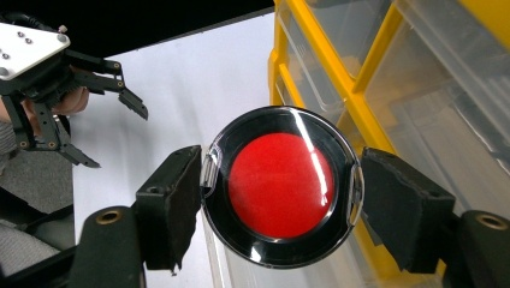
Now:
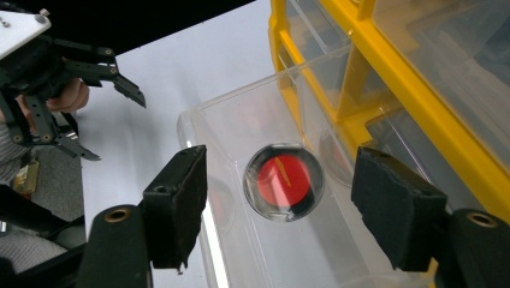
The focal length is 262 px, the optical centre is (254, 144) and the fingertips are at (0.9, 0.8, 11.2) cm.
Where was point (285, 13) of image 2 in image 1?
[286, 50]
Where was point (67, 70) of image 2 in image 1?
[76, 80]
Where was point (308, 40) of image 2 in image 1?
[303, 76]
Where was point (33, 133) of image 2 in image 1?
[37, 139]
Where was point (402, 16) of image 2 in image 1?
[386, 94]
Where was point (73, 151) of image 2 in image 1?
[76, 158]
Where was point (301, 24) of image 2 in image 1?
[297, 61]
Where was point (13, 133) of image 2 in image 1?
[20, 139]
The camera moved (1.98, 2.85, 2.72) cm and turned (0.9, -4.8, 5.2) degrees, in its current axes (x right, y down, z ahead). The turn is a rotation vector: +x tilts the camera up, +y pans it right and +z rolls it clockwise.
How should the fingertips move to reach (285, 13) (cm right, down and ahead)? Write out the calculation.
Match in image 1: (286, 50)
Lens distortion: small
Corrected for the turn = (286, 50) rotated by (-0.9, 4.8, -5.2) degrees = (300, 50)
Shift in y = 50 − 13 = 37 px
Pixels from centre = 50 − 144 = -94 px
Depth = (focal length × move down − pixels from centre × move ahead) / shift = (262 × 2.85 − (-94) × 2.72) / 37 = (746.7 − (-255.68)) / 37 = 1002.38 / 37 = 27.1 cm
Right of the camera ≈ 3.3 cm
Down from the camera ≈ -13.8 cm
Offset = (right, down, depth) − fingertips = (3.3, -13.8, 27.1) − (0.9, 0.8, 11.2) = (2.4, -14.6, 15.9) cm
Between the fingers? no
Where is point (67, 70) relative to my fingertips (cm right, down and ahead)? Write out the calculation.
Match in image 1: (76, 80)
Lens distortion: small
Corrected for the turn = (76, 80) rotated by (-0.9, 4.8, -5.2) degrees = (102, 102)
Shift in x = 102 − 67 = 35 px
Pixels from centre = 102 − 254 = -152 px
Depth = (focal length × move right − pixels from centre × move ahead) / shift = (262 × 1.98 − (-152) × 2.72) / 35 = (518.76 − (-413.44)) / 35 = 932.2 / 35 = 26.6 cm
Right of the camera ≈ -19.1 cm
Down from the camera ≈ -7.7 cm
Offset = (right, down, depth) − fingertips = (-19.1, -7.7, 26.6) − (0.9, 0.8, 11.2) = (-20.0, -8.5, 15.4) cm
Between the fingers? no
